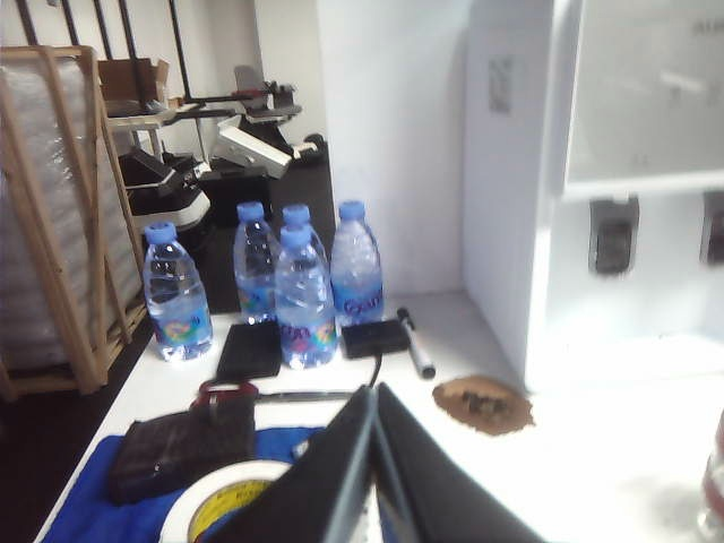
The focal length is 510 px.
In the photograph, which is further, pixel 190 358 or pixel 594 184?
pixel 190 358

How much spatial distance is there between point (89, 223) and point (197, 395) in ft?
6.344

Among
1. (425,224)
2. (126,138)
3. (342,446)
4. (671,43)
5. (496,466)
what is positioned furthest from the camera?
(126,138)

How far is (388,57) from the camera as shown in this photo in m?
0.621

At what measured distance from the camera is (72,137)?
6.667 ft

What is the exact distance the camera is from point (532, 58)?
0.425m

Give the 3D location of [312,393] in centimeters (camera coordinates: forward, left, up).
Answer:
(56.4, 6.5, -13.2)

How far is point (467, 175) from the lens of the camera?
2.189 feet

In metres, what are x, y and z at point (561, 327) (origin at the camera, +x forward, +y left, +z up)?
(0.532, -0.196, -0.056)

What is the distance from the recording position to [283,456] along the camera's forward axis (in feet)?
1.506

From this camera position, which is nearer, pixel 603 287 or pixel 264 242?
pixel 603 287

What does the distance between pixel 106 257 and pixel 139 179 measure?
1.117 m

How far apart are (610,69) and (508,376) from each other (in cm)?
32.6

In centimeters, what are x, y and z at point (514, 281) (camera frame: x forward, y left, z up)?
(51.7, -14.3, -0.8)

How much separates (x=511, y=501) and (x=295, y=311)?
0.289 meters

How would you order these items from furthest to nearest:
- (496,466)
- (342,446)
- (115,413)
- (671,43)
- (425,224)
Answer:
1. (425,224)
2. (115,413)
3. (496,466)
4. (671,43)
5. (342,446)

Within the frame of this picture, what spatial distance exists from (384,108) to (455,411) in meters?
0.377

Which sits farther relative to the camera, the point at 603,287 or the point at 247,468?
the point at 603,287

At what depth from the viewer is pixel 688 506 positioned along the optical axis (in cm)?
40.3

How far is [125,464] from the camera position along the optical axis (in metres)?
0.418

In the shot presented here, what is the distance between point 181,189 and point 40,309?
157.2cm

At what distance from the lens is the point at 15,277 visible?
74.48 inches

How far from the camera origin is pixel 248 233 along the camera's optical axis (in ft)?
2.186
